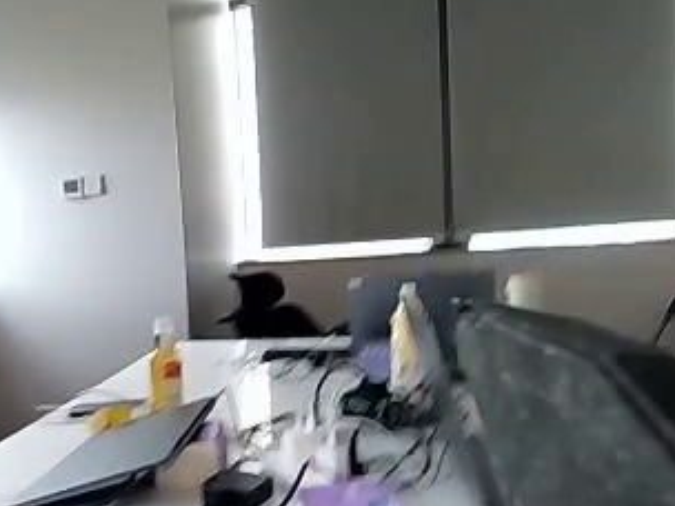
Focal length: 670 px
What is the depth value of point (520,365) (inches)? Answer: 3.4 inches
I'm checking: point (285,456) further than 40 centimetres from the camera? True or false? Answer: true
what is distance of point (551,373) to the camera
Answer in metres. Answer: 0.081 metres
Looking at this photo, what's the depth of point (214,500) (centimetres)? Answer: 81.7 centimetres
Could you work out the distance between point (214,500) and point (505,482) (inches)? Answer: 31.4 inches
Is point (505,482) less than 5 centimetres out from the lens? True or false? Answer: false
